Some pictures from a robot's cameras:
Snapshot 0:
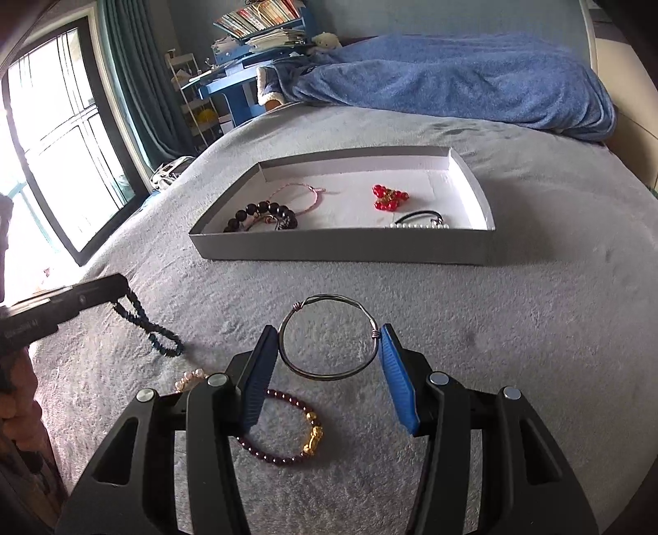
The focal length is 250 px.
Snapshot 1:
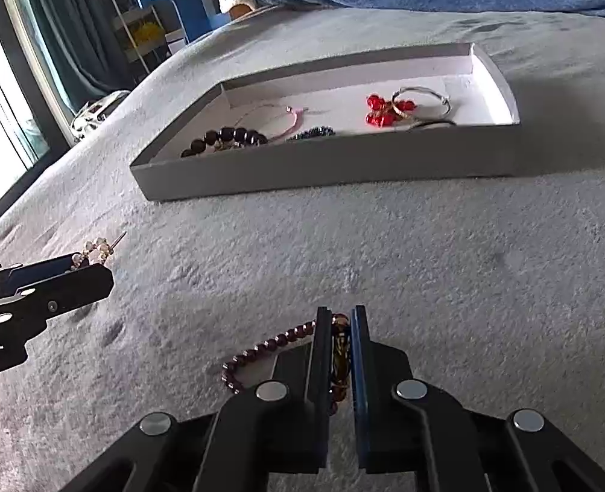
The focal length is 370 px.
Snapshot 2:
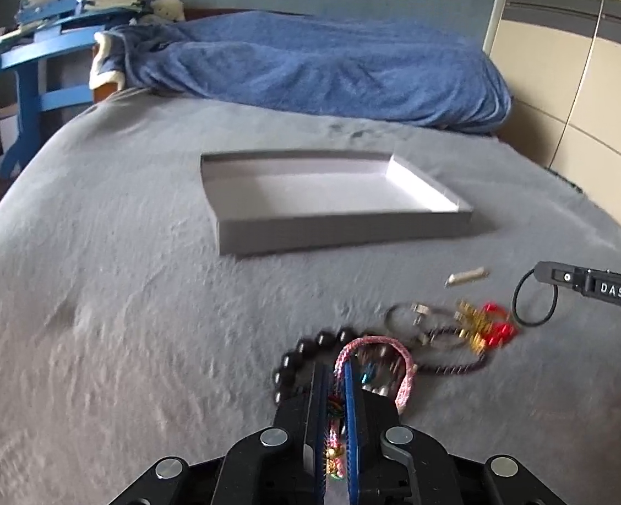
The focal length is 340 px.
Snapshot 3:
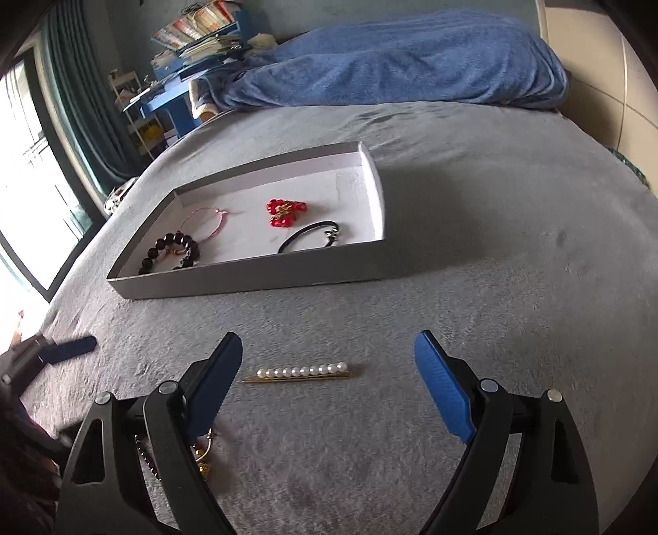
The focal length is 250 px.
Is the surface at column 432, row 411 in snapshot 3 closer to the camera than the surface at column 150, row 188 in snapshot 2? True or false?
True.
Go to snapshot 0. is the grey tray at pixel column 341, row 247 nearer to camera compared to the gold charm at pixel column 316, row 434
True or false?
False.
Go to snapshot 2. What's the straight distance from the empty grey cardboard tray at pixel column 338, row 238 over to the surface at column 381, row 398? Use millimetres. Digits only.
233
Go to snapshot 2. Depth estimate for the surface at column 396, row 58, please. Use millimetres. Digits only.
1000
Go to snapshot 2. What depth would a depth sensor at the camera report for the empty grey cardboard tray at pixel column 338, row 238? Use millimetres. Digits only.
320
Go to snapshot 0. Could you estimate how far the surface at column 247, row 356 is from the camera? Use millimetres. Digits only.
92
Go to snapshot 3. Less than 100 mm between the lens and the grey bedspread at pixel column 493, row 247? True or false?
False.
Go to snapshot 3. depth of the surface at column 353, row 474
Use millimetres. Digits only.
100
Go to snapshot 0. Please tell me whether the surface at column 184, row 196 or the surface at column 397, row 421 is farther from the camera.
surface at column 184, row 196
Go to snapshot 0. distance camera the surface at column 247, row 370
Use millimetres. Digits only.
84
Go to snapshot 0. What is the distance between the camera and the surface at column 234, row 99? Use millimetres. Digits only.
1504
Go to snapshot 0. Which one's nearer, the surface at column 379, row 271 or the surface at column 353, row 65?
surface at column 379, row 271
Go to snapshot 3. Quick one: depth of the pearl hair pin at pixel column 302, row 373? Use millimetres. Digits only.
144
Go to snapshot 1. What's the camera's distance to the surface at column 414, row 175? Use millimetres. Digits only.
223
